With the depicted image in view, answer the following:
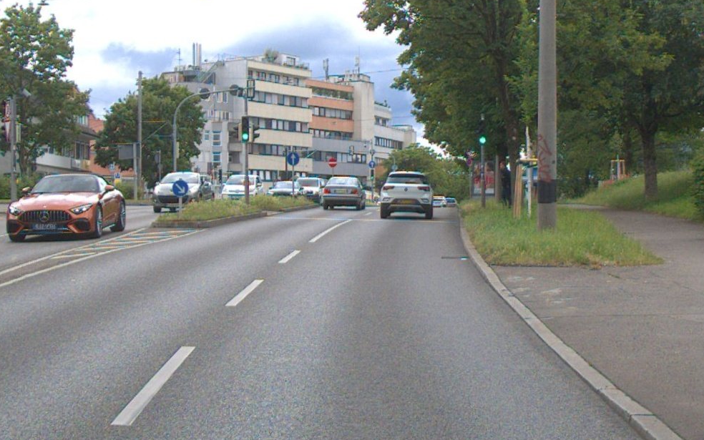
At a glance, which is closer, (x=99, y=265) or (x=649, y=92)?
(x=99, y=265)

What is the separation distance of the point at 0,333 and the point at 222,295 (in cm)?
371

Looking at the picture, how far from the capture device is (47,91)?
7797 cm

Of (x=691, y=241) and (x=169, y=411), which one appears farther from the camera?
(x=691, y=241)

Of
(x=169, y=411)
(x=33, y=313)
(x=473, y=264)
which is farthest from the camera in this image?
(x=473, y=264)

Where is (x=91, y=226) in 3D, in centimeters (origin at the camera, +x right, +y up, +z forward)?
(-563, -13, 2505)

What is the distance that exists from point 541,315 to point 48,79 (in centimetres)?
6992

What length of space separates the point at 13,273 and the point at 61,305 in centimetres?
386

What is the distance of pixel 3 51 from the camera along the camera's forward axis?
3032 inches

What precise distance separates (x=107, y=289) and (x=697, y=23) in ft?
89.4

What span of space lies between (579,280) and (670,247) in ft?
25.4

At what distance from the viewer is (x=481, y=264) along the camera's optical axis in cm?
1871

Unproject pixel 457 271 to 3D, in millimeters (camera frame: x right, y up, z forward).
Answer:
(1648, -761, 18063)

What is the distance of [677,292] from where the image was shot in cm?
1437

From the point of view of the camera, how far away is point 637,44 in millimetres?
34430

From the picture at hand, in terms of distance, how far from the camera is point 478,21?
3235 cm

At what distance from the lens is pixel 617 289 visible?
14.7 metres

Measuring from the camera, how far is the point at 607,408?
766 cm

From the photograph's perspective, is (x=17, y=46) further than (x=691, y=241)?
Yes

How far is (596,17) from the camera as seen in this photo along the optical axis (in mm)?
34885

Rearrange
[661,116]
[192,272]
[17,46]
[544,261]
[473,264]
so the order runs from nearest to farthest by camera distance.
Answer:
[192,272], [544,261], [473,264], [661,116], [17,46]

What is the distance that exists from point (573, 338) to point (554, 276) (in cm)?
585

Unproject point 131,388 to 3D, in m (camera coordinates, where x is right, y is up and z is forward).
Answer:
(-1.53, -1.11, 8.06)
